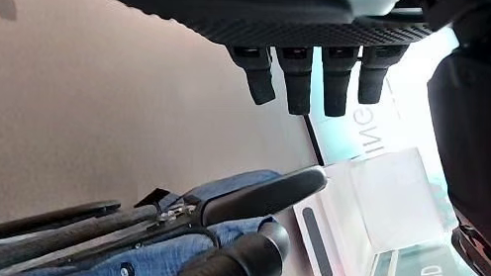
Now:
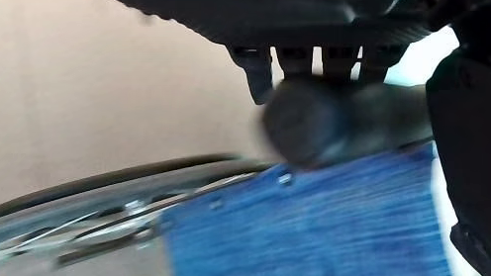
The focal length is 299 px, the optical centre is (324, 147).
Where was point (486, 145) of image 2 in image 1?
on the gripper
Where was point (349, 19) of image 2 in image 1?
on the gripper
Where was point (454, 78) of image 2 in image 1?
on the gripper
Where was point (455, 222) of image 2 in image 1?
on the gripper
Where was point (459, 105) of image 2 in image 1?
on the gripper
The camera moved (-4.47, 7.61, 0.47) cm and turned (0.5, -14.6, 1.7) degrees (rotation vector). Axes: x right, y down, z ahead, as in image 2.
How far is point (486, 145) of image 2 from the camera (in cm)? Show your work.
Match in image 1: it moves with the camera, so can't triangulate
Estimated depth ≈ 6.3 cm
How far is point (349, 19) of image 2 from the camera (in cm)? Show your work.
Match in image 1: it moves with the camera, so can't triangulate
Estimated depth ≈ 6.2 cm
